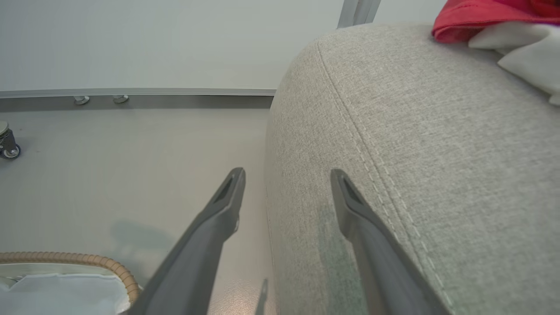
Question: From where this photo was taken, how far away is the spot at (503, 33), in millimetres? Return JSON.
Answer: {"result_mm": 134}

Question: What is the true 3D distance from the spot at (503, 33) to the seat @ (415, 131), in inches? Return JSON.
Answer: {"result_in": 4.1}

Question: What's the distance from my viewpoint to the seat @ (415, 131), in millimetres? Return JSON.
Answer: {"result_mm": 118}

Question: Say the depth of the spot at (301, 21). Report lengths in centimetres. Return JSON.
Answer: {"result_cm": 44.9}

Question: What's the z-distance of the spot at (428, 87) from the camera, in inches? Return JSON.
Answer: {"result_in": 5.3}

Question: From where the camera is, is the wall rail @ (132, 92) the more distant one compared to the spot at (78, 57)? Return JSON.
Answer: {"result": true}

